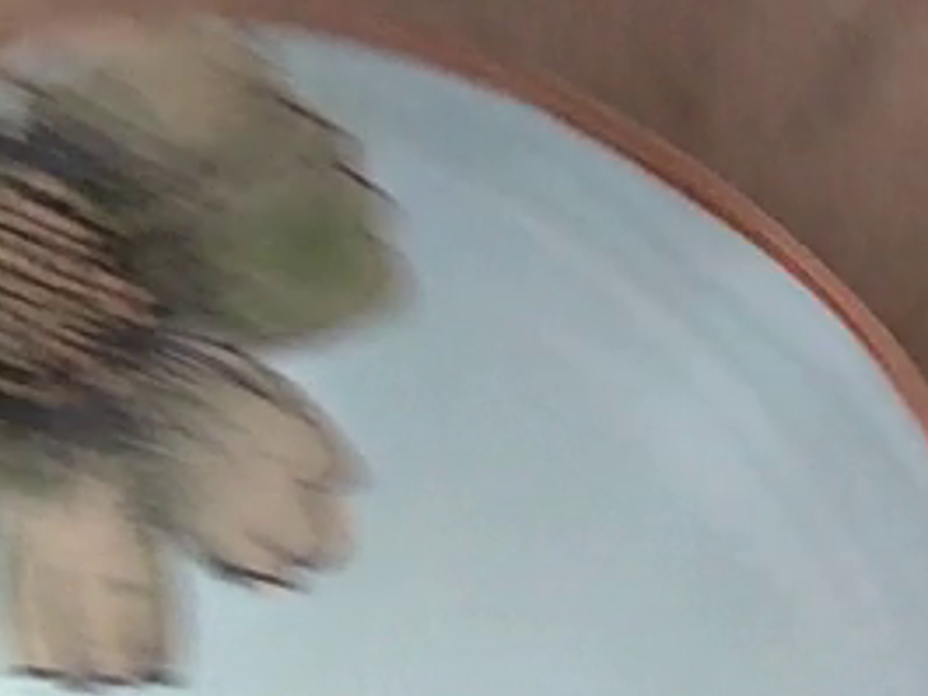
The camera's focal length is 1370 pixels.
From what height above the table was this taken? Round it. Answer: It's 15 cm up.
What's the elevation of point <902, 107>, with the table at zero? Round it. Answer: It's 0 cm up.
